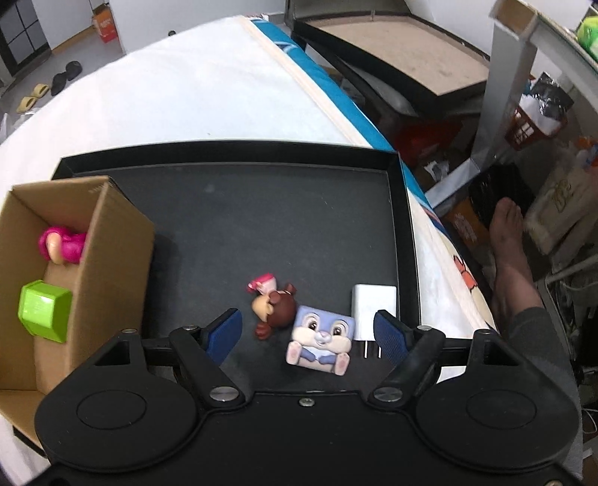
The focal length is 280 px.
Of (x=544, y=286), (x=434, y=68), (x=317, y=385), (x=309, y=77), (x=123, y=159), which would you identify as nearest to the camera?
(x=317, y=385)

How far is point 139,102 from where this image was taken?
32.0cm

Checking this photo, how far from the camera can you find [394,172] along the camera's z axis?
26.6 cm

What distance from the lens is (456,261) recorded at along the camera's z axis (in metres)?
0.263

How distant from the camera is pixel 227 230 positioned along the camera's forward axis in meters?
0.250

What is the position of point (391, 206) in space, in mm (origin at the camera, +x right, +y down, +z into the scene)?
(86, -42, 273)

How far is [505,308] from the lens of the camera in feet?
1.232

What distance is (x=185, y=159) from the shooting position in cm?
26.5

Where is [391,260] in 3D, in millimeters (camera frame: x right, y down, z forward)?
(78, 12, 254)

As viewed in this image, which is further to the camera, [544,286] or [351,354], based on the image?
[544,286]

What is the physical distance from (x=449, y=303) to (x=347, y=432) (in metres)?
0.230

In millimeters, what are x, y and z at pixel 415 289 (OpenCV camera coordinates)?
(90, 34, 218)

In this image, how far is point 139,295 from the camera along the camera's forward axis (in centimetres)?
18.7

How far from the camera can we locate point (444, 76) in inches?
16.20

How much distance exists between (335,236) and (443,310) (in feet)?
0.409

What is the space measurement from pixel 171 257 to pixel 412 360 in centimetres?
22.8

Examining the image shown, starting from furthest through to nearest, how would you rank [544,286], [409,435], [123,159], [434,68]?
[544,286], [434,68], [123,159], [409,435]

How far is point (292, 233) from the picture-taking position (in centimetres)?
25.4

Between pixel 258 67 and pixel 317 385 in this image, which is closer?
pixel 317 385

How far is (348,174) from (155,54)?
1.443ft

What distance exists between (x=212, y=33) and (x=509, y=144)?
58.5 cm

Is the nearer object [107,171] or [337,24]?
[107,171]

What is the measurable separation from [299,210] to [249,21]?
1.455ft
